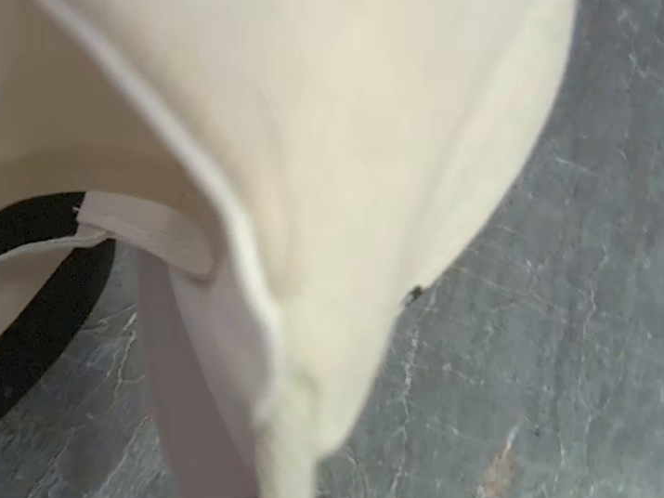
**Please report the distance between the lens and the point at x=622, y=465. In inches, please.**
11.8 in

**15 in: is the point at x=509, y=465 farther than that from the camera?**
nope

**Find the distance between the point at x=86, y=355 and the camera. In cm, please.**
25.6 cm

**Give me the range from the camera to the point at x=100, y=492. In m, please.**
0.244 m

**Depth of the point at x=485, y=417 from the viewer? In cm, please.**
29.0 cm

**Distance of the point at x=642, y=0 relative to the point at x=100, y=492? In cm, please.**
38.8 cm

